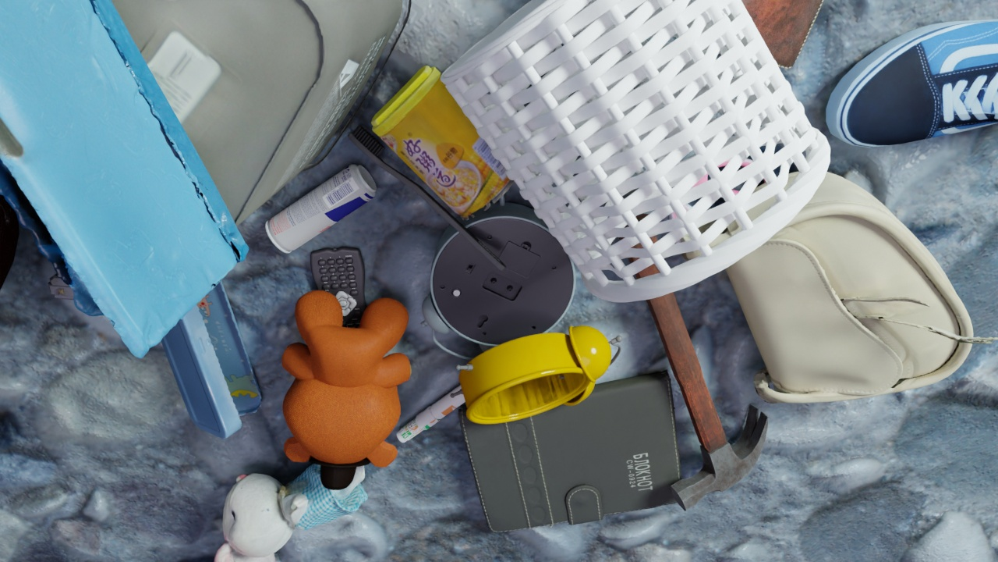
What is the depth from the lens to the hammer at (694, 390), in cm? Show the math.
Edges: (665, 294), (693, 506)
Actual size across the view ≈ 19.8 cm
Size in pixels = √((693 - 665)² + (506 - 294)²) = 214 px
Focal length ≈ 720 px
Depth = focal length · actual size / size in pixels = 720 · 19.8 / 214 = 66.6 cm
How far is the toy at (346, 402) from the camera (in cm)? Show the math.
Edges: (367, 305), (346, 486)
Actual size across the view ≈ 16.0 cm
Size in pixels = √((367 - 346)² + (486 - 305)²) = 182 px
Depth = focal length · actual size / size in pixels = 720 · 16.0 / 182 = 63.3 cm
